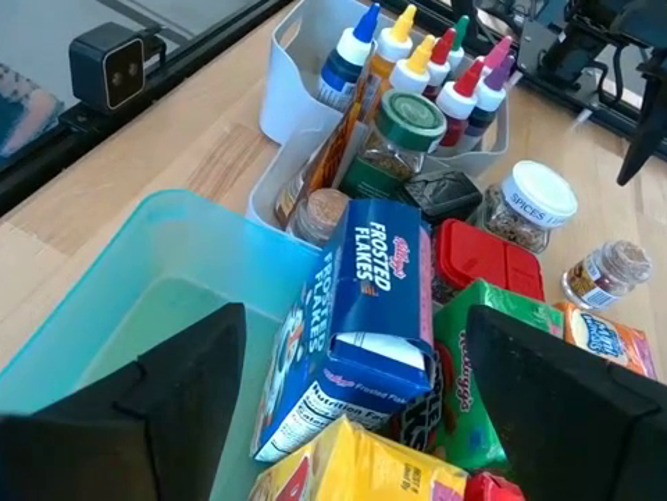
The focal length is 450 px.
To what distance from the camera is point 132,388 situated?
64 millimetres

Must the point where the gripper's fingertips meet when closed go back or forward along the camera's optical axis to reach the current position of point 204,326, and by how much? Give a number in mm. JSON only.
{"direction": "back", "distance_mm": 20}

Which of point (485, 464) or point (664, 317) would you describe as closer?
point (485, 464)

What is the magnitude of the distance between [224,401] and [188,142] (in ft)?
0.986

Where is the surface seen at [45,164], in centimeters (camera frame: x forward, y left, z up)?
(28.6, 18.8, 5.6)

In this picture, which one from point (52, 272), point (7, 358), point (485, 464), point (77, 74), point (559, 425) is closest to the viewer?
point (559, 425)

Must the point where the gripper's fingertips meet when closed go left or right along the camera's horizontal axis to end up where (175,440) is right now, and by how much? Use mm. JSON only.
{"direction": "left", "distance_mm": 30}

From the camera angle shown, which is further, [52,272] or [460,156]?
[460,156]

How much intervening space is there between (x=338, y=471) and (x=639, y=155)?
308mm

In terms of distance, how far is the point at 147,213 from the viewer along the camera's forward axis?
0.224m

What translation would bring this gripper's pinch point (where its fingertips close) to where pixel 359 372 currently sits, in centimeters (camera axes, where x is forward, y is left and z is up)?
(3.3, -0.1, -2.0)

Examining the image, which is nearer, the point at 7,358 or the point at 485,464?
the point at 485,464

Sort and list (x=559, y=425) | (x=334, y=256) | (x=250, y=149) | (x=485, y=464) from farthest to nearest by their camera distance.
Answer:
(x=250, y=149), (x=334, y=256), (x=485, y=464), (x=559, y=425)

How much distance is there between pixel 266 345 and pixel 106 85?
0.206 m

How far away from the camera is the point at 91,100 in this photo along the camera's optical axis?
30.9 centimetres

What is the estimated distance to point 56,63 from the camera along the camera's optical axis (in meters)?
1.512

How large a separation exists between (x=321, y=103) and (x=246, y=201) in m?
0.099

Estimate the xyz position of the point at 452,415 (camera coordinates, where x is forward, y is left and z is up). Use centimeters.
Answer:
(17.1, -4.4, -6.2)

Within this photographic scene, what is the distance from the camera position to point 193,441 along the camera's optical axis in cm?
7.3

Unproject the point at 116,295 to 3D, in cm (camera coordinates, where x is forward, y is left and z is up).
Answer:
(22.8, 11.2, -2.3)

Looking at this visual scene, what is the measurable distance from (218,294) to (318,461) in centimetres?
16.0

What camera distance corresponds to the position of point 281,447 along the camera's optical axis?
0.649 ft

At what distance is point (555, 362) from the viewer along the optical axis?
7.6 centimetres

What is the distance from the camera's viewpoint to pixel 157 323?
254mm

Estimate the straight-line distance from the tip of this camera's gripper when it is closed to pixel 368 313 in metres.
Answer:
0.036

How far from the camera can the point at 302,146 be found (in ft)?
1.109

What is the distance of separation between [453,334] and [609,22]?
0.553 meters
